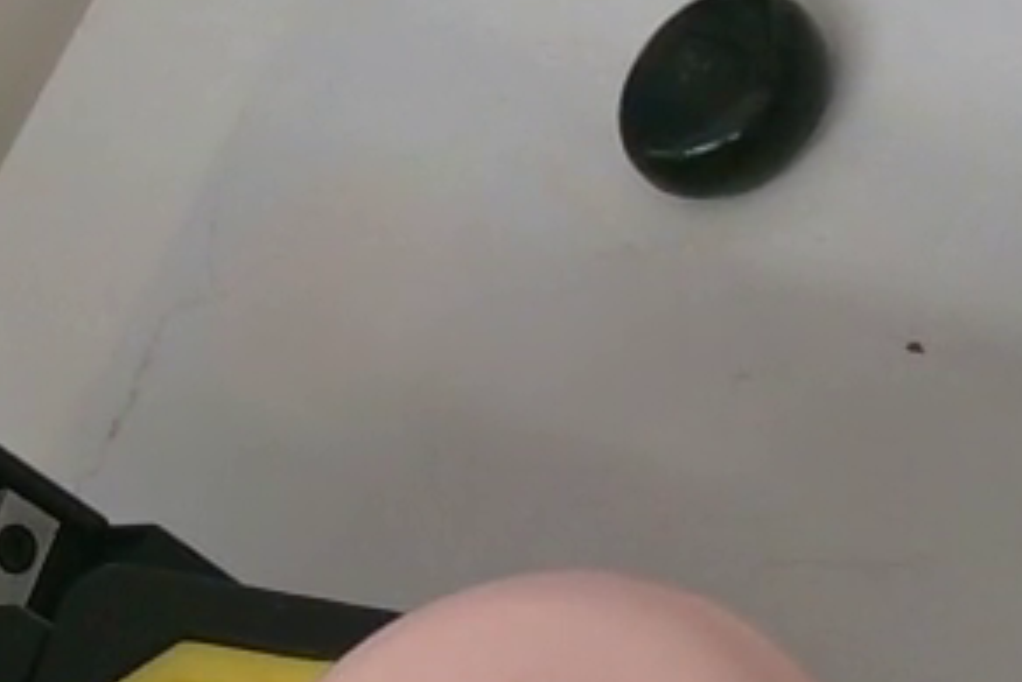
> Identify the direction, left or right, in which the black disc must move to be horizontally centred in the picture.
Left.
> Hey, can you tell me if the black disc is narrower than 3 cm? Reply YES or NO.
NO.
